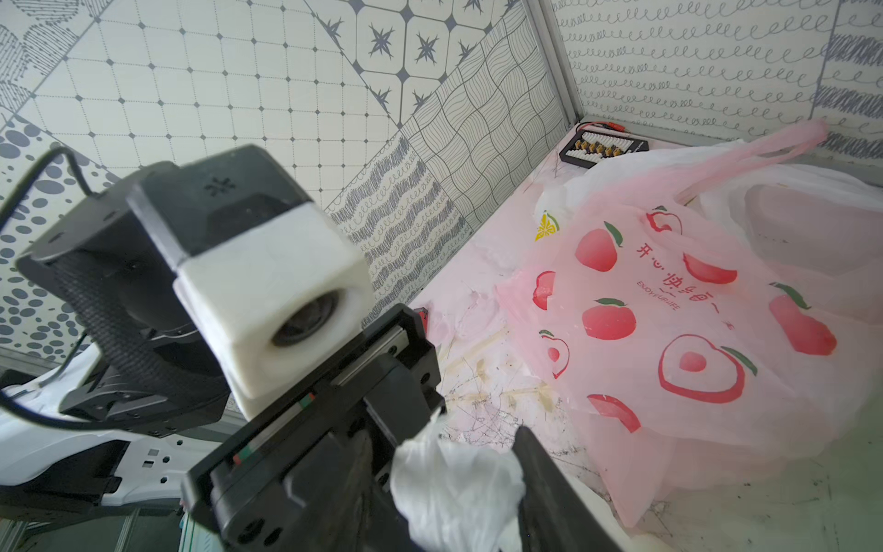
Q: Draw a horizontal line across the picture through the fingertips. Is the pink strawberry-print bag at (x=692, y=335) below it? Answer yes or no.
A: no
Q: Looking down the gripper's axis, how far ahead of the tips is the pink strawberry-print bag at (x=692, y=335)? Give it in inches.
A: 7.2
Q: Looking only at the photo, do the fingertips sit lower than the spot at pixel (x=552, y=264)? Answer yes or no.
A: yes
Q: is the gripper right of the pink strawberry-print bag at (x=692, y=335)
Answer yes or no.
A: no
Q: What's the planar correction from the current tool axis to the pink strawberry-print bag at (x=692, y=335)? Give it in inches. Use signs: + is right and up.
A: [9.8, -3.9]
